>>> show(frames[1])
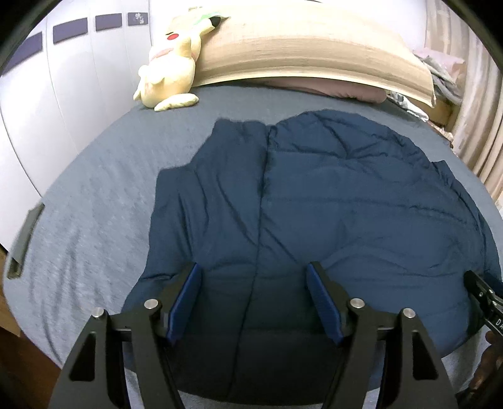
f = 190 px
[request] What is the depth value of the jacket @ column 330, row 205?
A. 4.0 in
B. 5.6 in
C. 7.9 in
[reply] B. 5.6 in
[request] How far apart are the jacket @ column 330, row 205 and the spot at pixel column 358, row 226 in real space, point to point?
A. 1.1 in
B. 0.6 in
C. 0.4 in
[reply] A. 1.1 in
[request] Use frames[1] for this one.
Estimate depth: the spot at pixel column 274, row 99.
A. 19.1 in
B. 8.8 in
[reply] A. 19.1 in
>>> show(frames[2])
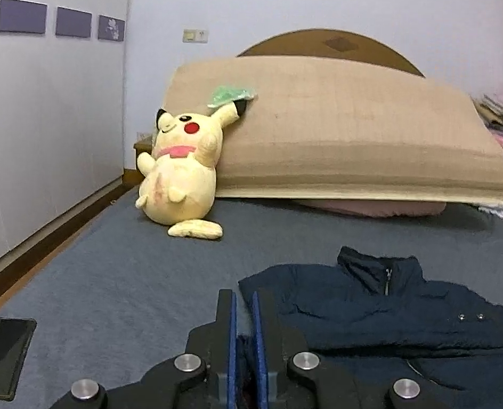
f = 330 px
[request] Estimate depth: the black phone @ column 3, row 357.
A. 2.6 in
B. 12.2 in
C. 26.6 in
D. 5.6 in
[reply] B. 12.2 in
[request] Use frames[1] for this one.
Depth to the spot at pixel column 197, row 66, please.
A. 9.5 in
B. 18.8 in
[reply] B. 18.8 in
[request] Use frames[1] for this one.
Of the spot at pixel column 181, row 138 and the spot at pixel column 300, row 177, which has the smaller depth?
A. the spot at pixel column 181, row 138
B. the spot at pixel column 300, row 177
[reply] B. the spot at pixel column 300, row 177
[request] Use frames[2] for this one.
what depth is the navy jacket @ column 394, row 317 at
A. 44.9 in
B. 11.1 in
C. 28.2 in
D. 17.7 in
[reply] D. 17.7 in
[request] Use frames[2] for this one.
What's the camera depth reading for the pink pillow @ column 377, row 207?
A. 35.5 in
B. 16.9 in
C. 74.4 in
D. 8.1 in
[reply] A. 35.5 in
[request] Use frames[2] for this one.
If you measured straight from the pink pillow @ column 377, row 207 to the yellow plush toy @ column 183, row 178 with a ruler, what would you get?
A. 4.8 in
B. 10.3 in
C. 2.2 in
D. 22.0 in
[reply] D. 22.0 in
